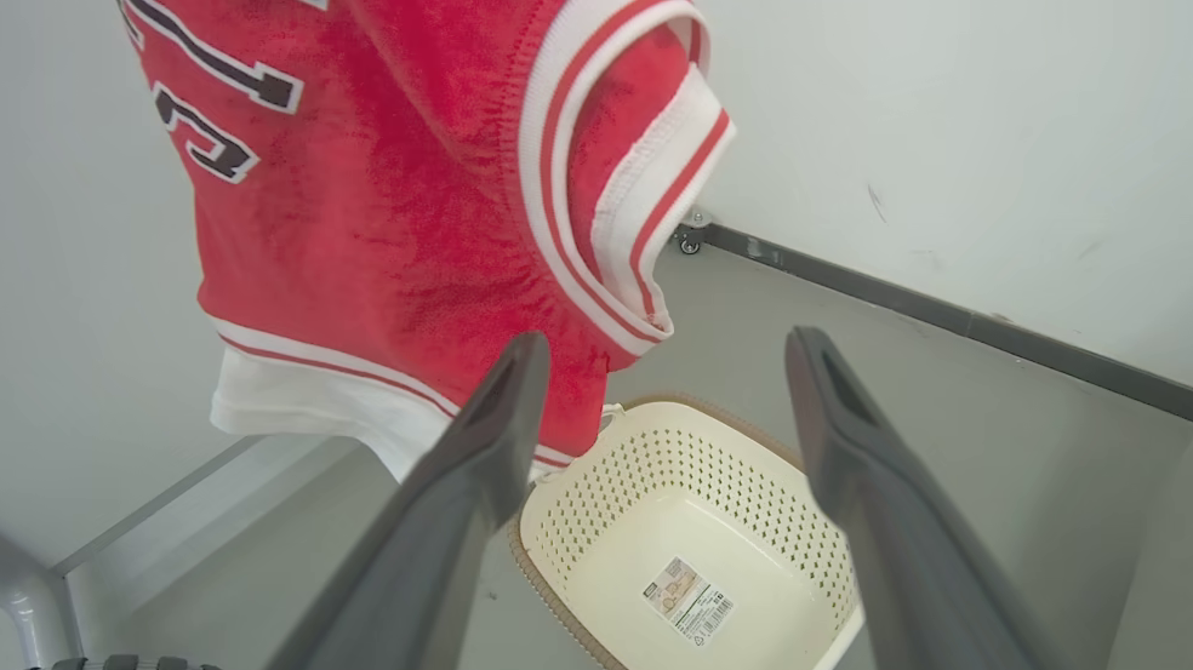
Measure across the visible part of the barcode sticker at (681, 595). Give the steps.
Actual size ≈ 8.7 cm
Edges: (658, 575), (719, 628)
Apparent size = √((719 - 658)² + (628 - 575)²) = 81 px
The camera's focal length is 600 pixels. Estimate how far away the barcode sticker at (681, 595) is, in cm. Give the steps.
Depth = focal length × actual size / apparent size = 600 × 8.7 / 81 = 64.4 cm
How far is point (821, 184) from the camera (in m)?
0.936
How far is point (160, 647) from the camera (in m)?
0.732
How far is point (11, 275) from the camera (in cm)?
59.6
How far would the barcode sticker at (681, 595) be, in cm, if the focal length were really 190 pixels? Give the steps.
Depth = focal length × actual size / apparent size = 190 × 8.7 / 81 = 20.4 cm
